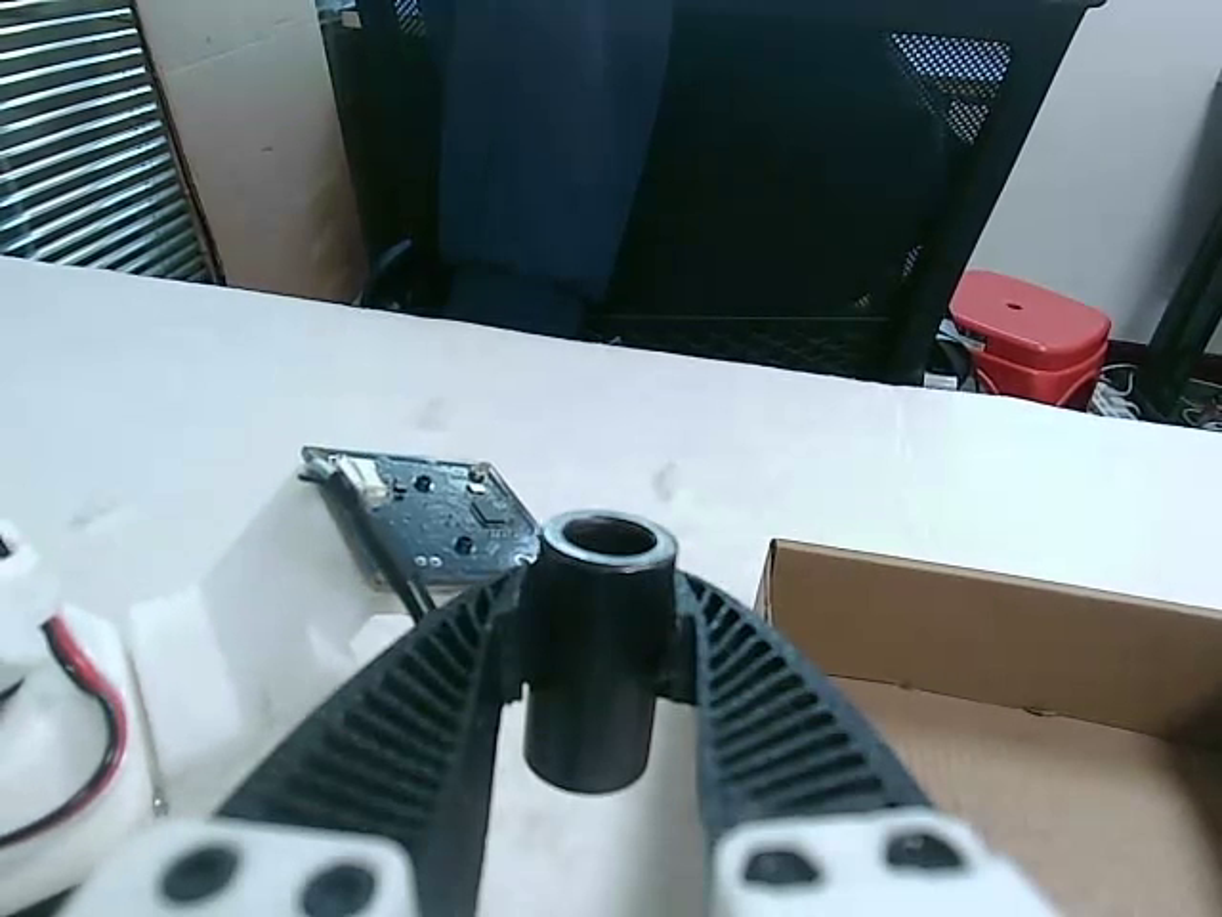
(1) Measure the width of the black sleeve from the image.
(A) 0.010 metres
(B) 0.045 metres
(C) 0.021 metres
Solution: C
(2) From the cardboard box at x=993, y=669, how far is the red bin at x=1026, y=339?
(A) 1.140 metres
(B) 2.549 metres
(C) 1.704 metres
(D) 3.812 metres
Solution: C
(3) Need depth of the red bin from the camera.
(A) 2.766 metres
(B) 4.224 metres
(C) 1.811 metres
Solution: C
